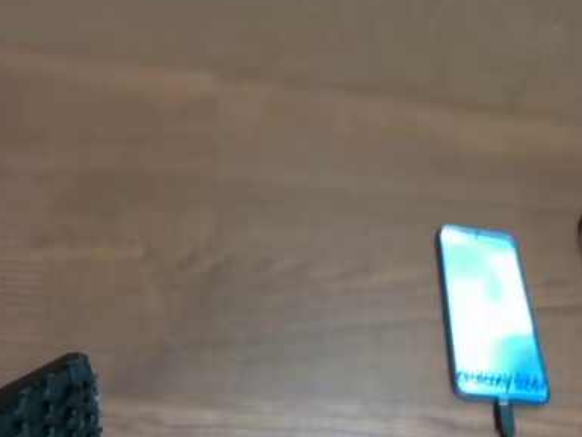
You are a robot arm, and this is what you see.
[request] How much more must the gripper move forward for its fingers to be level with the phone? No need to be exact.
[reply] ~24 cm
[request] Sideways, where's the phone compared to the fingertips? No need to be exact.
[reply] 13 cm to the right
